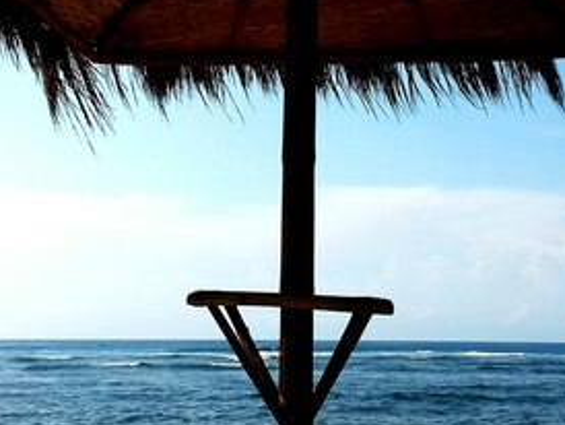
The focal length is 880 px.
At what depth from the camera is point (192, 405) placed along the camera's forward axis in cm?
2067

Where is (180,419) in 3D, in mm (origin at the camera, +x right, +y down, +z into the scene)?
(-1955, 4009, 17581)

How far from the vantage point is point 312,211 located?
4.35 m

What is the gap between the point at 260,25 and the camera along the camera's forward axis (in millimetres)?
6148

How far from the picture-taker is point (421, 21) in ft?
18.9

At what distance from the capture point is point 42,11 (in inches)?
207

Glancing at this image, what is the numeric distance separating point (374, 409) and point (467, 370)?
19.1 m

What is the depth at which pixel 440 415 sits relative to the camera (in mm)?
18699

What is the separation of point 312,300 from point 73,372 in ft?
108

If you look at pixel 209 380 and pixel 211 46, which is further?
pixel 209 380

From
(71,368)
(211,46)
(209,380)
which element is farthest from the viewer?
(71,368)

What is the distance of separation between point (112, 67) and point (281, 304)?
2.61 metres

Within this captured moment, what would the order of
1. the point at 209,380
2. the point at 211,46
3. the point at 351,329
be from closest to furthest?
the point at 351,329 < the point at 211,46 < the point at 209,380

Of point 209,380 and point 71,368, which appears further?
point 71,368

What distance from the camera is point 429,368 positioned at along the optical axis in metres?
39.5

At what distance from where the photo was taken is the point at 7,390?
26.1m

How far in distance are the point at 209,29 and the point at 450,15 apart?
1.66 m

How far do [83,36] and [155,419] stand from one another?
13.1m

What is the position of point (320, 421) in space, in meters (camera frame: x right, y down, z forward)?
(0.75, 3.97, 17.04)

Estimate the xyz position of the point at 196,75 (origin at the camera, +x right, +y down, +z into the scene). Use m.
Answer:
(-0.59, -0.95, 6.13)

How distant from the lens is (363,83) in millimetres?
6085

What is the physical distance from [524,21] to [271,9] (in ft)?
5.57
